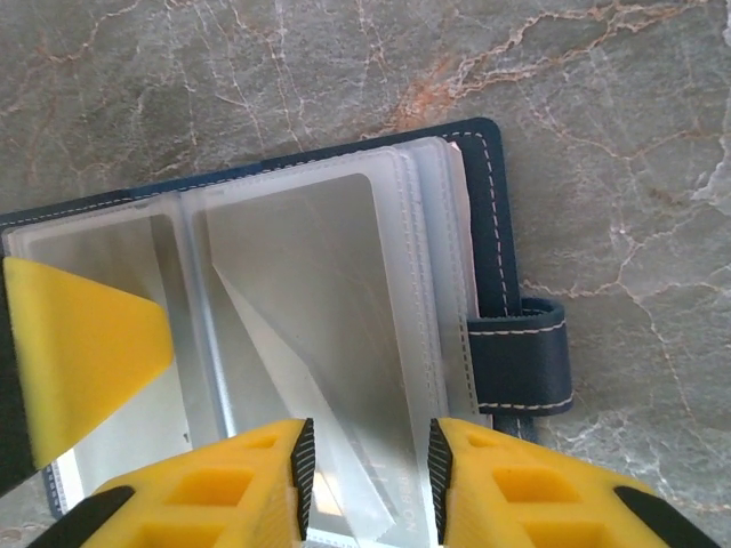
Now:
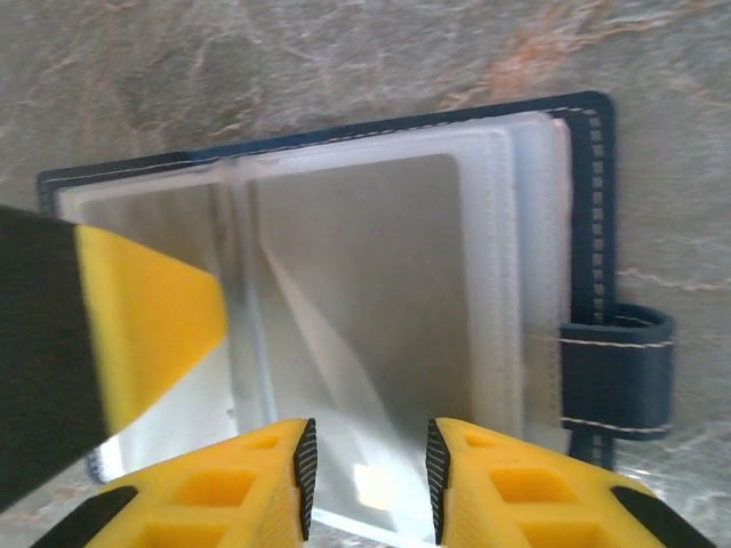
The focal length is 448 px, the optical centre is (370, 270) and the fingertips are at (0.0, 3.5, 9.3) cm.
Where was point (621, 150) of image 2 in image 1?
[509, 178]
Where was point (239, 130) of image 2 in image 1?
[179, 169]
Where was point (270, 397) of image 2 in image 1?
[228, 415]
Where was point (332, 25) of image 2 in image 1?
[259, 76]
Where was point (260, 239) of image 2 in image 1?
[213, 264]
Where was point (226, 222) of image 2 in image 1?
[171, 250]
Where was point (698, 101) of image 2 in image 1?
[564, 137]
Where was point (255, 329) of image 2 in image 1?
[210, 349]
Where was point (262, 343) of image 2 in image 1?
[217, 362]
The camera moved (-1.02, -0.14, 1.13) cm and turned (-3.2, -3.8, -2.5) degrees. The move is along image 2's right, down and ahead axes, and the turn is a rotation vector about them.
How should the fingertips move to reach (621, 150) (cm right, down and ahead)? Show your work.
Same point in image 1: (509, 178)
Lens distortion: small
Without the rotation = (509, 178) rotated by (3.2, 3.8, 2.5) degrees = (549, 156)
Disparity in x = 549 - 621 = -72 px
Pixels from centre = 549 - 370 = 179 px
Depth = (focal length · move right - pixels from centre · move ahead) / disparity = (448 · (-1.02) - 179 · 1.13) / (-72) = (-456.96 - 202.27) / (-72) = -659.23 / (-72) = 9.2 cm
Right of the camera = (x - centre x) · depth / focal length = (621 - 370) · 9.2 / 448 = 5.2 cm
Down from the camera = (y - centre y) · depth / focal length = (150 - 270) · 9.2 / 448 = -2.5 cm
From the fingertips = (right, down, depth) - fingertips = (5.2, -2.5, 9.2) - (0.0, 3.5, 9.3) = (5.2, -6.0, -0.1) cm
If I closed now, would that point be between the fingertips? no
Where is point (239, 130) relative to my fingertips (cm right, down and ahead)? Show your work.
Same point in image 1: (179, 169)
Lens distortion: small
Without the rotation = (179, 169) rotated by (3.2, 3.8, 2.5) degrees = (216, 138)
Disparity in x = 216 - 239 = -23 px
Pixels from centre = 216 - 370 = -154 px
Depth = (focal length · move right - pixels from centre · move ahead) / disparity = (448 · (-1.02) - (-154) · 1.13) / (-23) = (-456.96 - (-174.02)) / (-23) = -282.94 / (-23) = 12.3 cm
Right of the camera = (x - centre x) · depth / focal length = (239 - 370) · 12.3 / 448 = -3.6 cm
Down from the camera = (y - centre y) · depth / focal length = (130 - 270) · 12.3 / 448 = -3.8 cm
From the fingertips = (right, down, depth) - fingertips = (-3.6, -3.8, 12.3) - (0.0, 3.5, 9.3) = (-3.6, -7.3, 3.0) cm
If I closed now, would that point be between the fingertips? no
